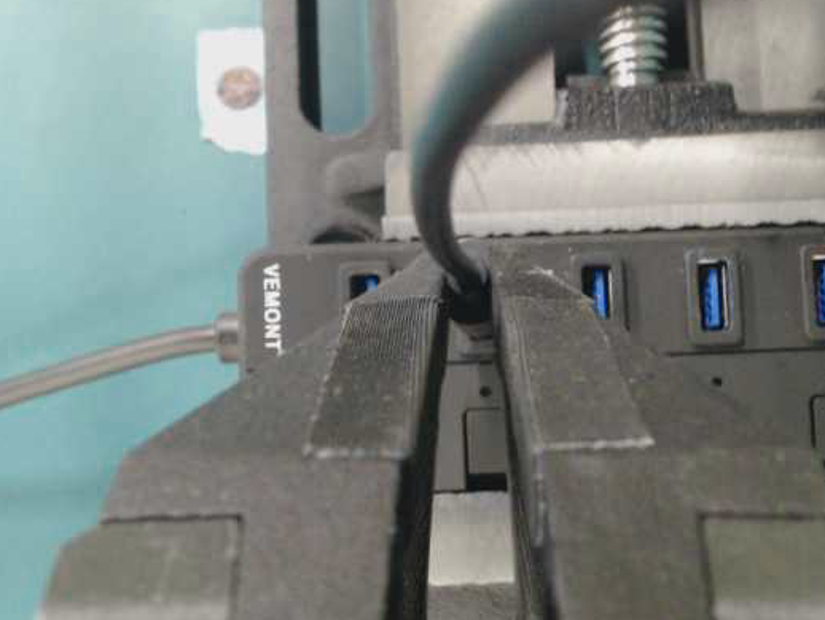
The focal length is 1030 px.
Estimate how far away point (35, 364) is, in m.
0.24
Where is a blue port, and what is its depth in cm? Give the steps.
Pixel: (714, 270)
Endpoints: (712, 261), (714, 330)
Apparent size = sqrt((714 - 712)^2 + (330 - 261)^2) = 69 px
Real size ≈ 1.3 cm
Depth = focal length * real size / apparent size = 1030 * 1.3 / 69 = 19.4 cm
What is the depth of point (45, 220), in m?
0.25
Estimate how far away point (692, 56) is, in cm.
22.4
